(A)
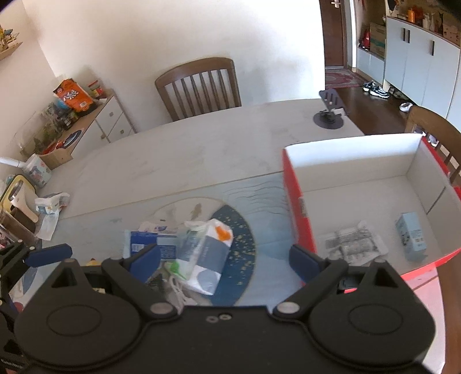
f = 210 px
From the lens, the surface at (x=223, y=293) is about 0.296 m away.
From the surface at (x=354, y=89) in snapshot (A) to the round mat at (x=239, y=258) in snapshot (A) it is 2.558 m.
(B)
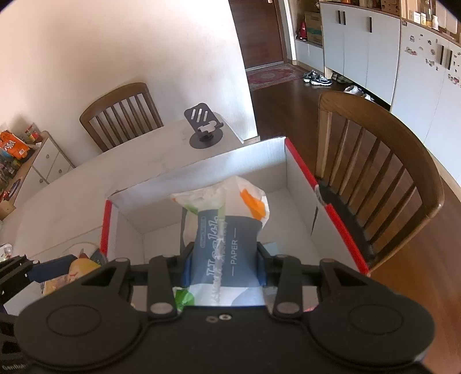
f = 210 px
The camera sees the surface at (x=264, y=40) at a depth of 2.243 m.
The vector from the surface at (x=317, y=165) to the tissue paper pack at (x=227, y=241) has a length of 0.700 m.
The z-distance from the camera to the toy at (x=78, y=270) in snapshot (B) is 0.146 m.
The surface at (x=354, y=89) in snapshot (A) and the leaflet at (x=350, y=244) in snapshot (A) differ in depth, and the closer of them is the leaflet at (x=350, y=244) in snapshot (A).
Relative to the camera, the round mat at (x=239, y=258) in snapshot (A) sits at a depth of 0.325 m.
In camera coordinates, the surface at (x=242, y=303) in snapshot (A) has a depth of 0.281 m.
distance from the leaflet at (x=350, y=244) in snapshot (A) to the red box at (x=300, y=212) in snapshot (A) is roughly 0.108 m
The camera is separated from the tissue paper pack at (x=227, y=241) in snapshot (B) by 0.112 m.
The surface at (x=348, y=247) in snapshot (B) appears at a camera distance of 0.179 m.
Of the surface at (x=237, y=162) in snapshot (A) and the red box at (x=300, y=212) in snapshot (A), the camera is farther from the surface at (x=237, y=162) in snapshot (A).
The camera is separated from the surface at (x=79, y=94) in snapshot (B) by 0.908 m.
